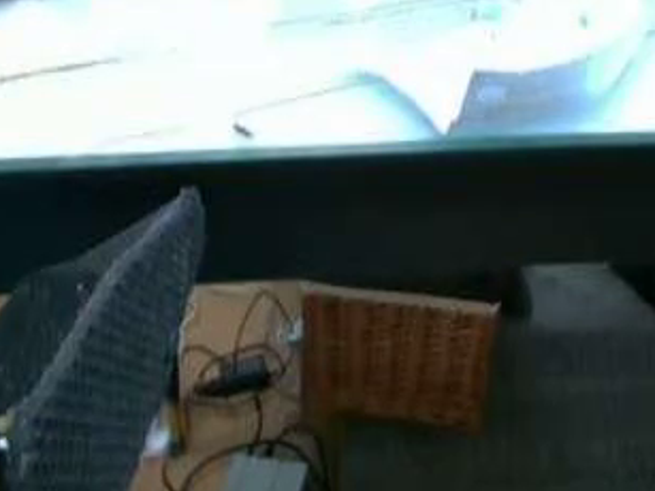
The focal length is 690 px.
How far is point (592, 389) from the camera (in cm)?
121.1
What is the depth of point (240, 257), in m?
0.244
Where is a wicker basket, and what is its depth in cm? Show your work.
Location: (387, 355)
Endpoints: (304, 348), (487, 367)
Apparent size = √((487 − 304)² + (367 − 348)²) = 184 px
Physical size ≈ 28.9 cm
Distance from the camera = focal length × physical size / apparent size = 690 × 28.9 / 184 = 108.4 cm
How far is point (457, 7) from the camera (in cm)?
34.8
